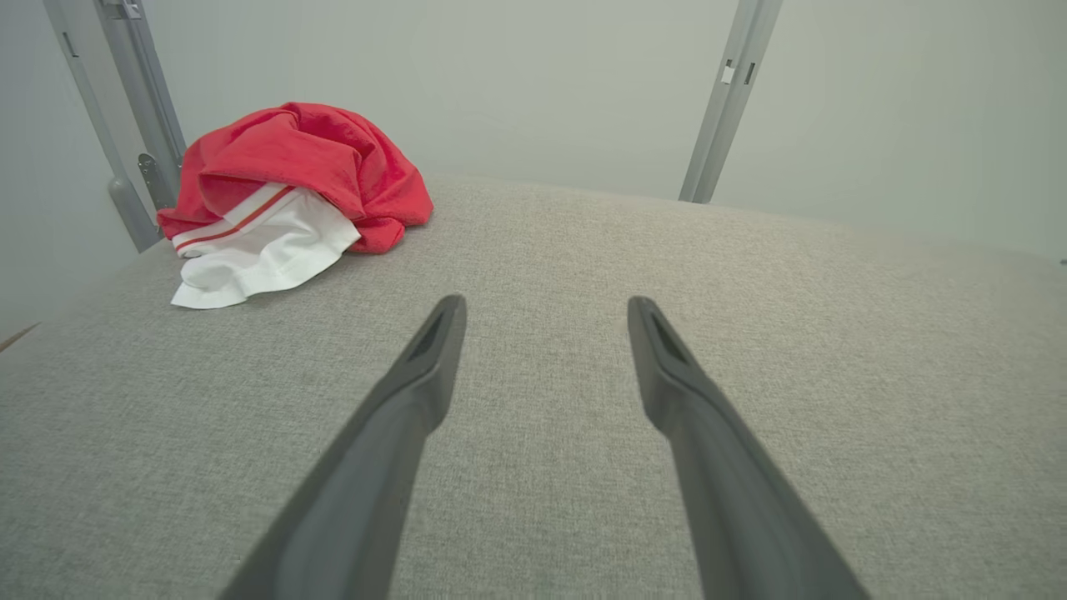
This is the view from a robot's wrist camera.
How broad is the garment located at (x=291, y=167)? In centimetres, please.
Somewhere near 11.4 cm.
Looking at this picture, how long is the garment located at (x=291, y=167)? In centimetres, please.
About 17.5 cm, I think.
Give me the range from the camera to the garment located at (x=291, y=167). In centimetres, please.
Looks like 23.2 cm.
